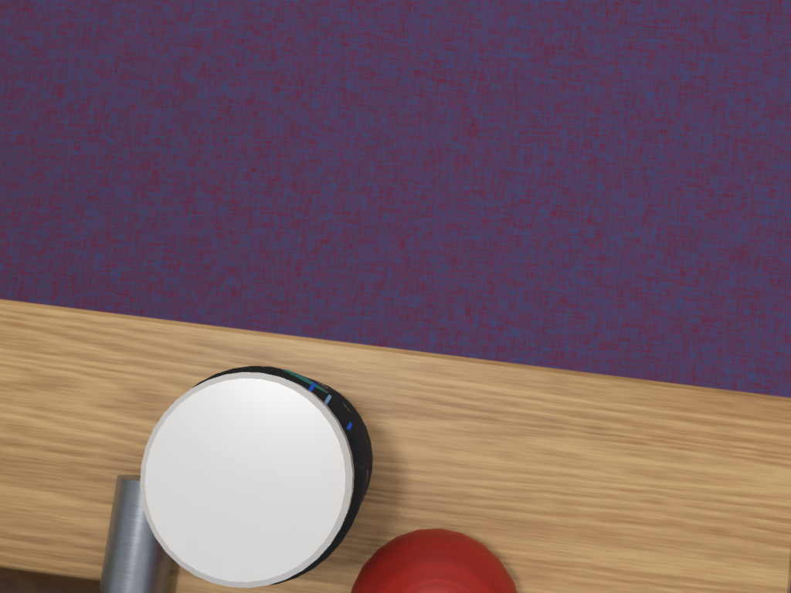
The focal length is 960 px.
How do point (761,36) and point (425,587) compare, which is closer to the camera?
A: point (761,36) B: point (425,587)
B: point (425,587)
Please determine how far apart point (767,35) and the jar seen at (255,476) are.
A: 344 mm B: 574 mm C: 959 mm
C: 959 mm
How far away from the viewer does the jar seen at (255,476) sit?
A: 34 mm B: 288 mm C: 70 mm D: 142 mm
B: 288 mm
Compare the depth of point (187,279) and point (147,527); which is closer to the camera?
A: point (147,527) B: point (187,279)
A: point (147,527)
What margin of depth does point (767,35) have over point (380,551)?
A: 3746 mm B: 1218 mm C: 694 mm D: 2136 mm
C: 694 mm
Find the distance between point (546,110) and the camera.
A: 2298 mm B: 1053 mm
B: 1053 mm
